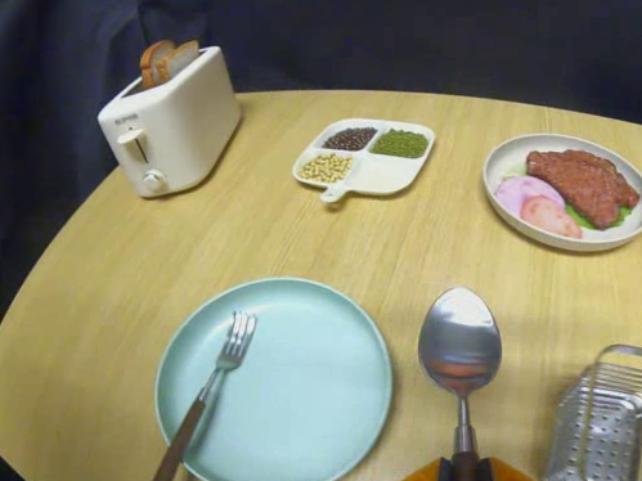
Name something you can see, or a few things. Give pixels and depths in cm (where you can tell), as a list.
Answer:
- white toaster (169, 124): 49.2 cm
- metal spoon (461, 341)
- pale blue plate (300, 416): 30.8 cm
- fork (209, 395): 33.3 cm
- wire cutlery holder (631, 423)

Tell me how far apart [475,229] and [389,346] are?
0.172 metres

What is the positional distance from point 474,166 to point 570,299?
0.238 metres

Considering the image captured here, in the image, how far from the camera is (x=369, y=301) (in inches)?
14.92

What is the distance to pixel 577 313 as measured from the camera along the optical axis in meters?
0.315

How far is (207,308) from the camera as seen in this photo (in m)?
0.375

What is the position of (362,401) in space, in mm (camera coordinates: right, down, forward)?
(26, 141, 302)

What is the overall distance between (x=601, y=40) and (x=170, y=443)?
82.5cm

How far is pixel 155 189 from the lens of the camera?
552 mm

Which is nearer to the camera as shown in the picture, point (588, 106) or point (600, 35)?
point (600, 35)

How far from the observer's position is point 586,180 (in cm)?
39.4

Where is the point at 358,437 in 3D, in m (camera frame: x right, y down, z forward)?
(0.019, 0.164, 0.278)

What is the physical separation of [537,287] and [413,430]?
0.188m

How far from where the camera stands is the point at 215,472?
0.282 m

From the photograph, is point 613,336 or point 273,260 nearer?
point 613,336

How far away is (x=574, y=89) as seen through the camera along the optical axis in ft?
1.967

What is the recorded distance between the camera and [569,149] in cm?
45.6

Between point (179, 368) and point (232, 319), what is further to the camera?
point (232, 319)
